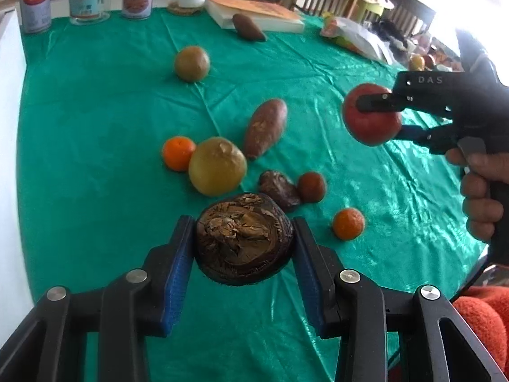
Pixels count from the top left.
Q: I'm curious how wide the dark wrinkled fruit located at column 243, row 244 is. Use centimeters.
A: Just about 3.9 cm.
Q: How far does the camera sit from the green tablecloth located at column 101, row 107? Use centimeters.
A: Maybe 29.9 cm.
